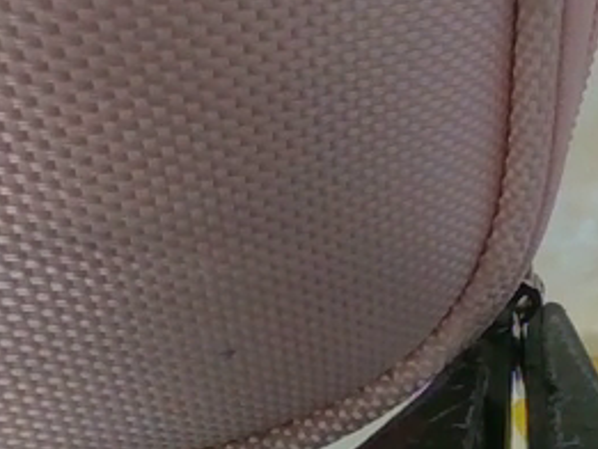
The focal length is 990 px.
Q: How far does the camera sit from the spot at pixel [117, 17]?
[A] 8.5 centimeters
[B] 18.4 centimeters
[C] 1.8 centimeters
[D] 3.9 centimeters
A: [A] 8.5 centimeters
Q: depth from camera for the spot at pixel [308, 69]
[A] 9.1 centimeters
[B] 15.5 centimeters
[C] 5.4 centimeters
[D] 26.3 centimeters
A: [A] 9.1 centimeters
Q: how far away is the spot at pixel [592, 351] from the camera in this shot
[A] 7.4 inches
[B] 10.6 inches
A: [B] 10.6 inches
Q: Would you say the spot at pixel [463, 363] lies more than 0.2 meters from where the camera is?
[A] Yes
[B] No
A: [B] No
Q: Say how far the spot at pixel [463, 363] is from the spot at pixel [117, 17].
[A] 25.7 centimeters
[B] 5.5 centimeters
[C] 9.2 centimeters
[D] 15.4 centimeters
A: [B] 5.5 centimeters
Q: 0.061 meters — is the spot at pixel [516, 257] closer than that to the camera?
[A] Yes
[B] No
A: [B] No
